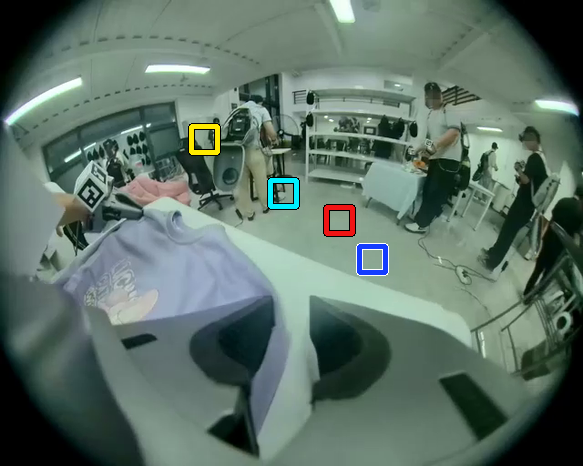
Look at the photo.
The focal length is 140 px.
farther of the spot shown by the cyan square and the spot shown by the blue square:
the spot shown by the cyan square
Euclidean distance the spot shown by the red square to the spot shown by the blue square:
67 cm
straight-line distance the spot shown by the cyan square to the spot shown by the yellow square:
298 cm
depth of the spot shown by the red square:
169 cm
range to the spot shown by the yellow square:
297 cm
